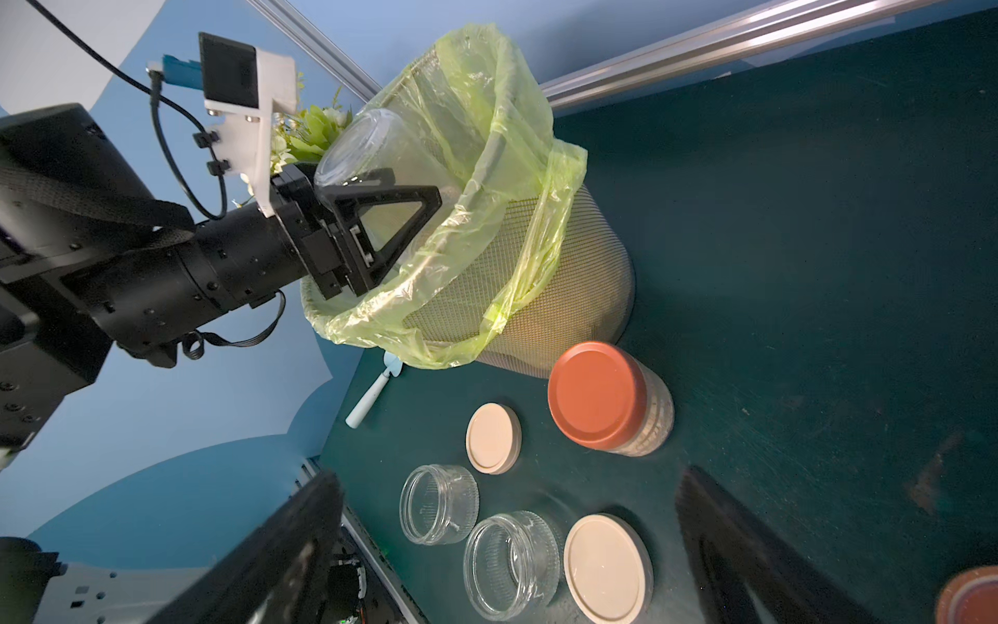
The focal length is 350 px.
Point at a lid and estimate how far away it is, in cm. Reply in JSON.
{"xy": [598, 380], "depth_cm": 29.3}
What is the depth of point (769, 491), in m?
0.28
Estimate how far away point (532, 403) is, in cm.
45.4
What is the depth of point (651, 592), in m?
0.31
